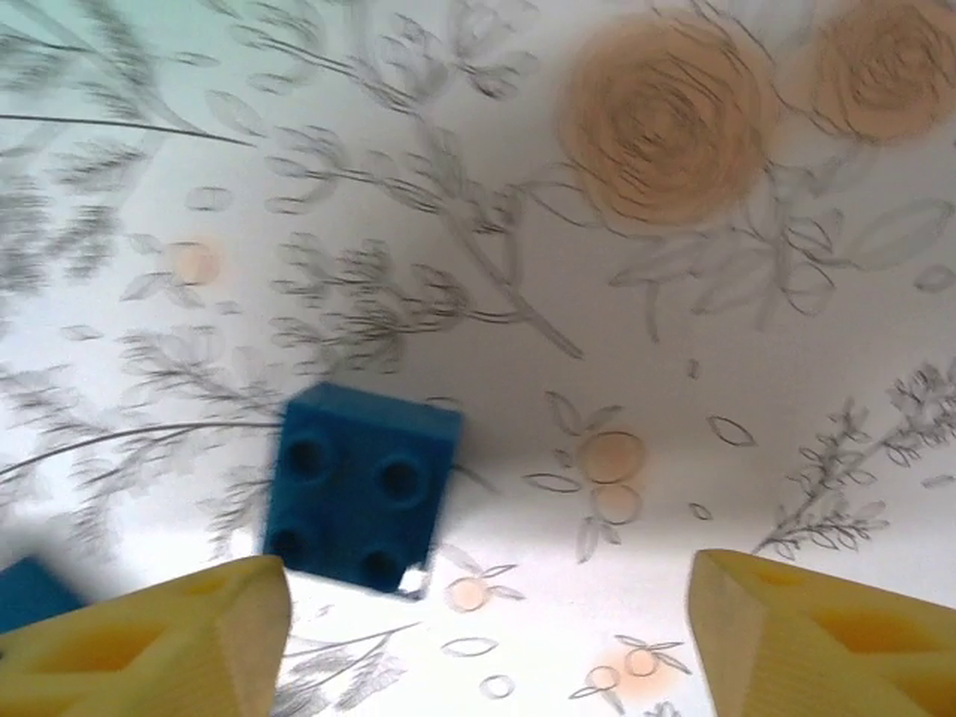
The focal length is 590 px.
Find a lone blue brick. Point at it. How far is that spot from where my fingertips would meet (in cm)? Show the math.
Where the fingertips would meet: at (489, 580), depth: about 9.3 cm
Lone blue brick: at (359, 486), depth: about 10.1 cm
Ahead = object depth - fingertip depth = 10.1 - 9.3 = 0.8 cm
Right of the fingertips: about -2.3 cm
Down from the fingertips: about -1.3 cm
Straight-line distance = sqrt(ahead^2 + right^2 + down^2) = sqrt(0.8^2 + (-2.3)^2 + (-1.3)^2) = 2.8 cm
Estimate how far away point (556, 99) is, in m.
0.11
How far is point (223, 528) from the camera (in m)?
0.12
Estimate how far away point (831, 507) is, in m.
0.12
